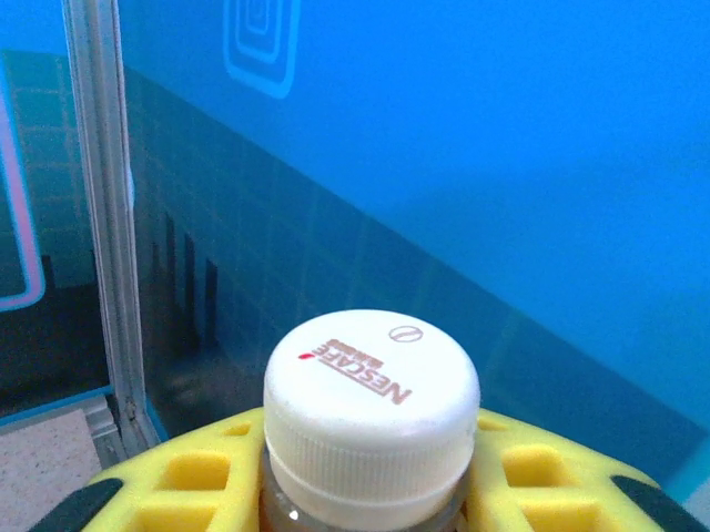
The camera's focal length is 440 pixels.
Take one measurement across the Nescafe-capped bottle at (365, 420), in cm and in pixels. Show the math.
Physical size ≈ 3.1 cm
Opposite edges: (265, 420), (477, 420)
Apparent size = 477 - 265 = 212 px
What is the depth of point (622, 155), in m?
0.11
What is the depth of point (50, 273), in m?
0.47
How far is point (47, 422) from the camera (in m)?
0.51
